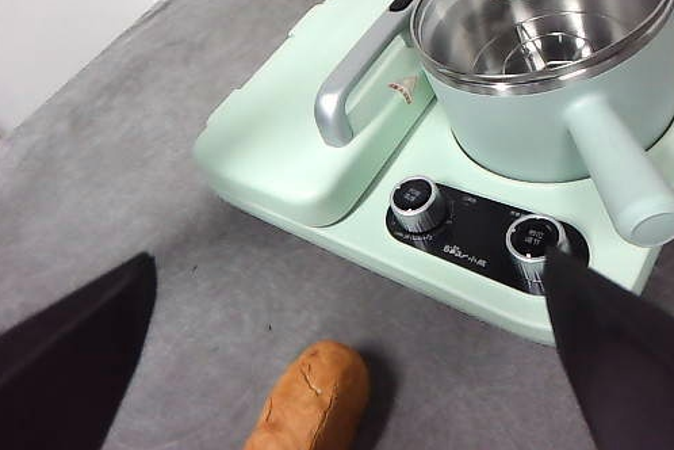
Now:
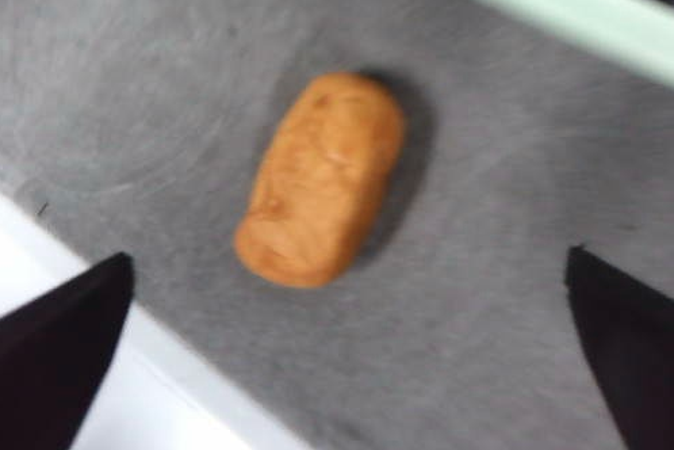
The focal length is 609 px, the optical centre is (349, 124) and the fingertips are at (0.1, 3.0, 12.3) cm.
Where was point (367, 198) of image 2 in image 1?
[335, 420]
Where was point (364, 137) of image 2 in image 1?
[337, 375]
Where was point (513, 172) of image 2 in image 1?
[444, 419]
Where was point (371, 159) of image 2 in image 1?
[340, 390]
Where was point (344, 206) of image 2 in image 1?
[318, 421]
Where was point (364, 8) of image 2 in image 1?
[356, 309]
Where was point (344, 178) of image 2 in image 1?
[320, 401]
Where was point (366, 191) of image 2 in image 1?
[334, 412]
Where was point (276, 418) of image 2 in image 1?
out of view
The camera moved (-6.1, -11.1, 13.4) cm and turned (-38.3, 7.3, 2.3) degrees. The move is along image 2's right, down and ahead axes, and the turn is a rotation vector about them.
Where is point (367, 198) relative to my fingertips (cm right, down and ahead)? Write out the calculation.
Same point in image 1: (335, 420)
Lens distortion: small
Corrected for the turn = (335, 420) rotated by (38.3, -7.3, -2.3) degrees = (261, -7)
Disparity in y = -7 − 198 = -205 px
Pixels from centre = -7 − 124 = -131 px
Depth = (focal length × move down − pixels from centre × move ahead) ÷ disparity = (609 × (-11.1) − (-131) × 13.4) ÷ (-205) = (-6759.9 − (-1755.4)) ÷ (-205) = -5004.5 ÷ (-205) = 24.4 cm
Right of the camera = (x − centre x) × depth ÷ focal length = (367 − 349) × 24.4 ÷ 609 = 0.7 cm
Down from the camera = (y − centre y) × depth ÷ focal length = (198 − 124) × 24.4 ÷ 609 = 3.0 cm
From the fingertips = (right, down, depth) − fingertips = (0.7, 3.0, 24.4) − (0.1, 3.0, 12.3) = (0.6, 0.0, 12.1) cm
Is that point where the fingertips would close? no
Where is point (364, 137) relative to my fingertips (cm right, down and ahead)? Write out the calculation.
Same point in image 1: (337, 375)
Lens distortion: small
Corrected for the turn = (337, 375) rotated by (38.3, -7.3, -2.3) degrees = (259, -48)
Disparity in y = -48 − 137 = -185 px
Pixels from centre = -48 − 124 = -172 px
Depth = (focal length × move down − pixels from centre × move ahead) ÷ disparity = (609 × (-11.1) − (-172) × 13.4) ÷ (-185) = (-6759.9 − (-2304.8)) ÷ (-185) = -4455.1 ÷ (-185) = 24.1 cm
Right of the camera = (x − centre x) × depth ÷ focal length = (364 − 349) × 24.1 ÷ 609 = 0.6 cm
Down from the camera = (y − centre y) × depth ÷ focal length = (137 − 124) × 24.1 ÷ 609 = 0.5 cm
From the fingertips = (right, down, depth) − fingertips = (0.6, 0.5, 24.1) − (0.1, 3.0, 12.3) = (0.5, -2.5, 11.8) cm
Is that point where the fingertips would close? no
